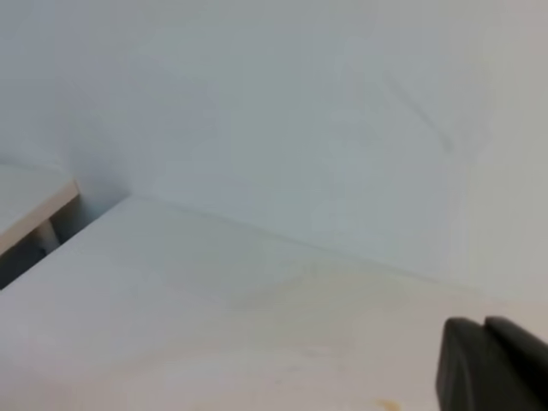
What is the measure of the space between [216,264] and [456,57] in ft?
1.018

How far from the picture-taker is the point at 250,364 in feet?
1.526

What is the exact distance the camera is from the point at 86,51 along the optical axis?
596 mm

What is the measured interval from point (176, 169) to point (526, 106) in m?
0.392

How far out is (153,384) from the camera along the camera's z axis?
1.475 feet

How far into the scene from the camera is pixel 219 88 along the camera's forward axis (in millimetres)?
542

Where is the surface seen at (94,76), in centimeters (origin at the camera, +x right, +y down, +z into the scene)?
(-19.9, -16.9, 61.5)

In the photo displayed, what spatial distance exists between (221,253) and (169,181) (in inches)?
5.60

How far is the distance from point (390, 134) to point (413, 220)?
0.094m

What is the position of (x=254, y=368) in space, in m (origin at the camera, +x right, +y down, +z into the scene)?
(-0.009, 0.131, 0.462)

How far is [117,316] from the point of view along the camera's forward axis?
518mm

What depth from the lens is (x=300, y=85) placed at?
0.501 m

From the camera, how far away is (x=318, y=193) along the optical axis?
56.6 centimetres

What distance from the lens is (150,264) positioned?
0.579 metres

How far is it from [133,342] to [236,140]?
9.36 inches

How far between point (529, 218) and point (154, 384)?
357 mm

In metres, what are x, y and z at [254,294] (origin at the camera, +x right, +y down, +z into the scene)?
(-0.010, 0.074, 0.527)

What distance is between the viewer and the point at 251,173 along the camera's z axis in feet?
1.942
